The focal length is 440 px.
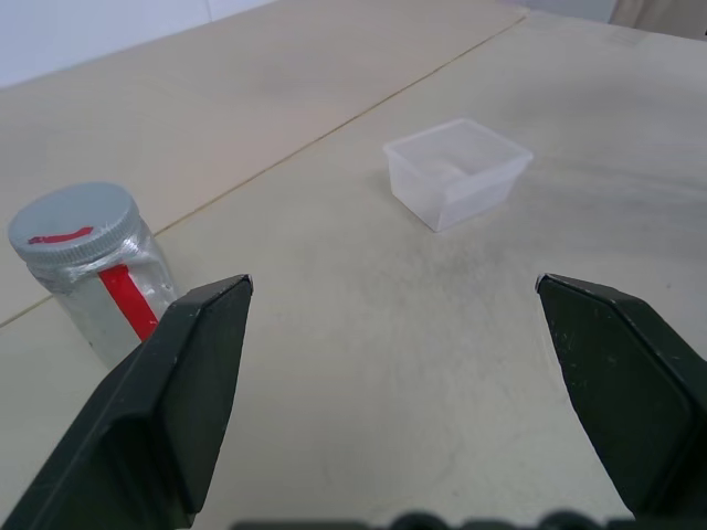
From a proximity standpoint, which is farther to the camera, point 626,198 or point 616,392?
point 626,198

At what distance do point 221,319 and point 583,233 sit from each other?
0.974ft

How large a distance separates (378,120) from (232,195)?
0.173 metres

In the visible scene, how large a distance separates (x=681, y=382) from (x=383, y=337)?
0.611 ft

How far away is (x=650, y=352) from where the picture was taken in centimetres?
6.7

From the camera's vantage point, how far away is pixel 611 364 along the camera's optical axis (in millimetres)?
76

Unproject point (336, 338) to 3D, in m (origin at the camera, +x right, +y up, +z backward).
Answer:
(-0.010, -0.040, -0.243)

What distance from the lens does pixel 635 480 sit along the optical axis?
69 millimetres

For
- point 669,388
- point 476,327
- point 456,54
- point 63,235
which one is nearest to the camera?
point 669,388

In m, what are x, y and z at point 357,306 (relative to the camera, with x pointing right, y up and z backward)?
(0.002, -0.023, -0.260)

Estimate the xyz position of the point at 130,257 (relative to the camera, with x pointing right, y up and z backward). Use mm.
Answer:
(-95, 4, -185)

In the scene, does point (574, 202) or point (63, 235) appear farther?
point (574, 202)

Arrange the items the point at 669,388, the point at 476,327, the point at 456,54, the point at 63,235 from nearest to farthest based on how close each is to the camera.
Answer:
the point at 669,388 < the point at 63,235 < the point at 476,327 < the point at 456,54

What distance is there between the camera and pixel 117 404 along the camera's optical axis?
0.059 meters

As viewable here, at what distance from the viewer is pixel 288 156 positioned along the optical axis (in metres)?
0.383

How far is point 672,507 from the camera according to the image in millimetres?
63

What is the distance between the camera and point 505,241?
301 millimetres

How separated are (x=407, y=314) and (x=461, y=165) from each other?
148 mm

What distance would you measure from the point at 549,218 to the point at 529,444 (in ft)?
0.590

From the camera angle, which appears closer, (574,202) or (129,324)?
(129,324)

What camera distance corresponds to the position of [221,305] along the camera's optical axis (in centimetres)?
8.1

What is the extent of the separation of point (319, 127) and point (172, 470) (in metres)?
0.389

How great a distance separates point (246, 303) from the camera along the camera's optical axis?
0.327 ft
